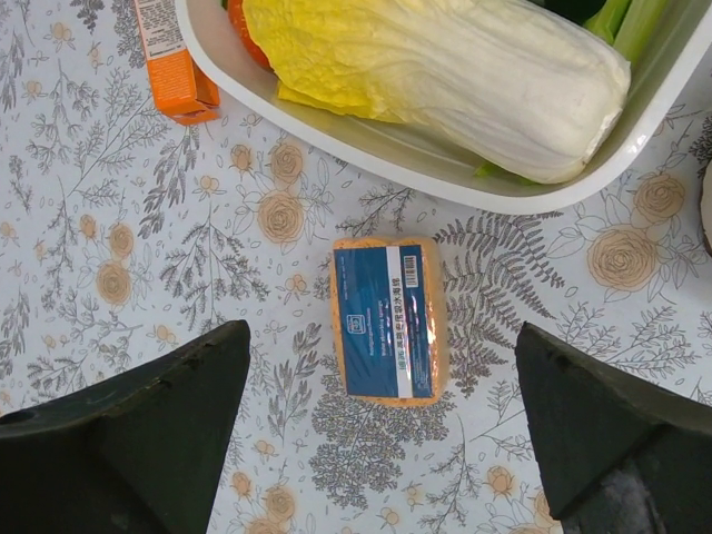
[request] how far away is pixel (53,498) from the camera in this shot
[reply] 2.6 inches
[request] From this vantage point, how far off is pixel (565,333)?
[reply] 11.8 inches
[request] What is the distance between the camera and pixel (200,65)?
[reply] 11.1 inches
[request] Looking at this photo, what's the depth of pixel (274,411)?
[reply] 15.5 inches
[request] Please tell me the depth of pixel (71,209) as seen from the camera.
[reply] 17.6 inches
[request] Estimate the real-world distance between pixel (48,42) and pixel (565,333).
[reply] 19.1 inches
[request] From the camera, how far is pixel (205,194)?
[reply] 15.4 inches
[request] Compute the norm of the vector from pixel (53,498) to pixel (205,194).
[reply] 13.6 inches
